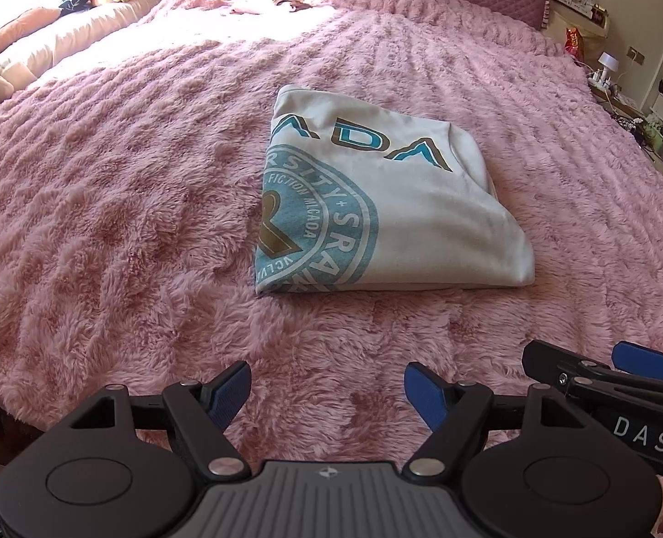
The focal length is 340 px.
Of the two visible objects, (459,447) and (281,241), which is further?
(281,241)

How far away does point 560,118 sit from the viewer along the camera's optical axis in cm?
62.1

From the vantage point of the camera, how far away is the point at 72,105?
0.451 metres

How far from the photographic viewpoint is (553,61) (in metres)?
1.087

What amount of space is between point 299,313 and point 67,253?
0.749ft

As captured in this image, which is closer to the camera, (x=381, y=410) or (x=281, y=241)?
(x=381, y=410)

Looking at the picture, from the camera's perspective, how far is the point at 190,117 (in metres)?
0.418

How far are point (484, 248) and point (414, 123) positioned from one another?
0.769ft

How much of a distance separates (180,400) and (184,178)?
0.307 metres

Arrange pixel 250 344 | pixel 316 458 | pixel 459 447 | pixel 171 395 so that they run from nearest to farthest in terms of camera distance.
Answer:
pixel 459 447
pixel 171 395
pixel 316 458
pixel 250 344

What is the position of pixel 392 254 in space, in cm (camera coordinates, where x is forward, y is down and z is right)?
(26.5, -1.1, 4.7)

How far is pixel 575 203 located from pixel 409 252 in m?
0.324

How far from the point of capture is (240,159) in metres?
0.374

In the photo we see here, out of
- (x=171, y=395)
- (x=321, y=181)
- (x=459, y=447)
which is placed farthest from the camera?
(x=321, y=181)

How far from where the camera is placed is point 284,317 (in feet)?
0.824

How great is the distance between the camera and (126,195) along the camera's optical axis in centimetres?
30.6

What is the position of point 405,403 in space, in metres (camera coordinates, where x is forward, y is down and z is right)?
(0.222, 0.093, 0.052)

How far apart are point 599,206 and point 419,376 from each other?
1.579ft

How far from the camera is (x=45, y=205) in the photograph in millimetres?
295

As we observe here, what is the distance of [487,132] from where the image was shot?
18.85 inches

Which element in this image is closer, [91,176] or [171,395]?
[171,395]

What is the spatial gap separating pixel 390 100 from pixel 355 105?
11.3cm

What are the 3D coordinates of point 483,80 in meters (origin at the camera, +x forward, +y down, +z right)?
(0.689, -0.469, 0.372)
